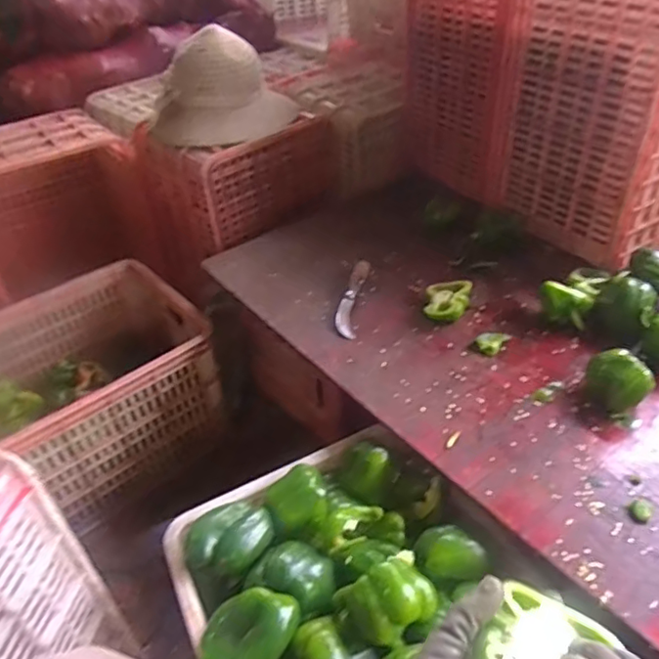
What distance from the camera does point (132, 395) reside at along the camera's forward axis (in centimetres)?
104.6

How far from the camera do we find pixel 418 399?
0.790 m

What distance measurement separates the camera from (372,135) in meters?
1.402

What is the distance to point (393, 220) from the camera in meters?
1.236

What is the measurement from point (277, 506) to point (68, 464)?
1.674ft

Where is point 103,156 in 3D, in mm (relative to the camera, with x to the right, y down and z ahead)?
(-657, -501, 1666)

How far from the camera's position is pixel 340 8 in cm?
173.2

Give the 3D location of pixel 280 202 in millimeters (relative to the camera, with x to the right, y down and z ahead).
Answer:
(-121, -310, 1404)

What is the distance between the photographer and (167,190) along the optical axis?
149.4 centimetres

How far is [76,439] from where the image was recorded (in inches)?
40.14

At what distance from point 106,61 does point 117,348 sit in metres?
1.219

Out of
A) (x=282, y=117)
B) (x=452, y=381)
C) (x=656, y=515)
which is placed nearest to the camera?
(x=656, y=515)

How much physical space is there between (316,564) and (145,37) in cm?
210.4

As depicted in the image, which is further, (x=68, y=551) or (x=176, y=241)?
(x=176, y=241)

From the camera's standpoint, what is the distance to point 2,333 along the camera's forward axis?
1.358 metres

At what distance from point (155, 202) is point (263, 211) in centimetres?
39.4

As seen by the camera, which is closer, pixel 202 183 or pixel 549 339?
pixel 549 339

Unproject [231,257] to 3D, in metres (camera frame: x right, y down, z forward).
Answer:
(-0.200, -0.146, 1.167)

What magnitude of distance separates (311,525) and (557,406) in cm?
36.3

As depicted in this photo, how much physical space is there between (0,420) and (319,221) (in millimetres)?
809

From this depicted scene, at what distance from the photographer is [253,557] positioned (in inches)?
26.92

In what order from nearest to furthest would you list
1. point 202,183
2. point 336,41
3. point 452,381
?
point 452,381, point 202,183, point 336,41

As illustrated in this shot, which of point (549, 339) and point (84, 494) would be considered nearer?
point (549, 339)
